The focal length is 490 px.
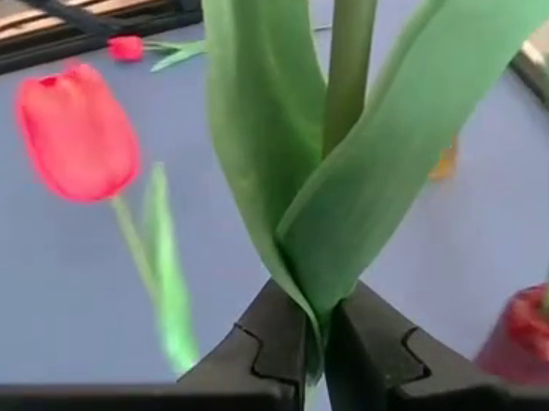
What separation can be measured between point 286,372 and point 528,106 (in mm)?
602

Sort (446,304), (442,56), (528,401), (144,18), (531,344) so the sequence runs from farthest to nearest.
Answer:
(144,18)
(446,304)
(531,344)
(442,56)
(528,401)

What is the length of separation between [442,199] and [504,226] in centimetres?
6.5

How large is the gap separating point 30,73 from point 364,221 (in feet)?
2.57

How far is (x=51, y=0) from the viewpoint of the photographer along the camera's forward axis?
693 millimetres

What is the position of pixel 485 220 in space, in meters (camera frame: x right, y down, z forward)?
(0.209, 0.015, 0.482)

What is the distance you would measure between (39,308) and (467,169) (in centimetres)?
47.1

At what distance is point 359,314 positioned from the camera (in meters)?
0.08

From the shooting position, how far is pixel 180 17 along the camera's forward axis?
0.75 meters

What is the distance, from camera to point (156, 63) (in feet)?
2.32

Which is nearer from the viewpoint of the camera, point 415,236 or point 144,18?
point 415,236

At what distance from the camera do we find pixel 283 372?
61mm

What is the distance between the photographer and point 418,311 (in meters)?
0.43

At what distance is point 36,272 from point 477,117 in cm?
52.6

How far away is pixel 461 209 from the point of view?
0.49m

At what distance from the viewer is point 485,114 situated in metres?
0.57

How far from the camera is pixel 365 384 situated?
67 mm

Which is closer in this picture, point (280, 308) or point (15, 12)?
point (280, 308)

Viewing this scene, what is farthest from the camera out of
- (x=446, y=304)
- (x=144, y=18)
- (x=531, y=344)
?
(x=144, y=18)

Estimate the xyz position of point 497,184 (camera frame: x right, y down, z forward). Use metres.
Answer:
(0.232, -0.022, 0.506)

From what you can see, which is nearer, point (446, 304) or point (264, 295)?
point (264, 295)

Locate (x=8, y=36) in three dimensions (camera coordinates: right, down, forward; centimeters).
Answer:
(-43.3, -27.5, 77.4)

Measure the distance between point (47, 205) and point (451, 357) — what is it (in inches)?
23.00
